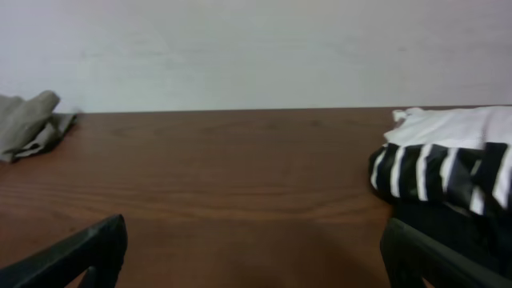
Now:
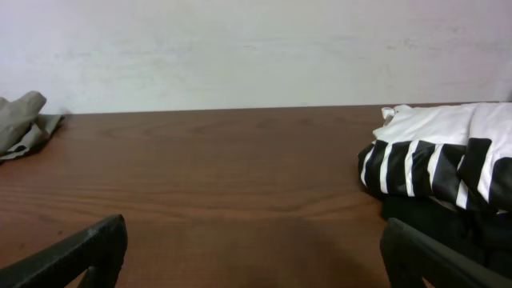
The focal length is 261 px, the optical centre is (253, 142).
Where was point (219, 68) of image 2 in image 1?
[229, 69]
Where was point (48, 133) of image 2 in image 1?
[61, 131]
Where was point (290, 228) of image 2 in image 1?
[299, 230]
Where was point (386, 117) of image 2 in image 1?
[397, 119]
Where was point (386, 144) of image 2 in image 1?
[397, 147]
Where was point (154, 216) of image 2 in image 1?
[163, 215]
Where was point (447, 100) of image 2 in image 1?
[460, 103]
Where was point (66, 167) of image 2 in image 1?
[78, 165]
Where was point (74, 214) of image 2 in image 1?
[86, 211]
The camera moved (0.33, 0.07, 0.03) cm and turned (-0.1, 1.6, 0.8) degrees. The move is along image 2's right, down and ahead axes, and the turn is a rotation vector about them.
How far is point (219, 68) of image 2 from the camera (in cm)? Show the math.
Match in image 1: (229, 69)
Lens distortion: small
With the camera's turn undone = (229, 69) rotated by (0.1, -1.6, -0.8) degrees = (221, 69)
Parallax in x = 221 - 219 = 2 px, too small to triangulate
Depth by eye: about 57.6 cm
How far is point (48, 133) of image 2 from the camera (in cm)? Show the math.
Match in image 1: (61, 131)
Lens distortion: small
With the camera's turn undone = (61, 131) rotated by (0.1, -1.6, -0.8) degrees = (49, 133)
Parallax in x = 49 - 48 = 1 px, too small to triangulate
Depth by eye: about 53.5 cm
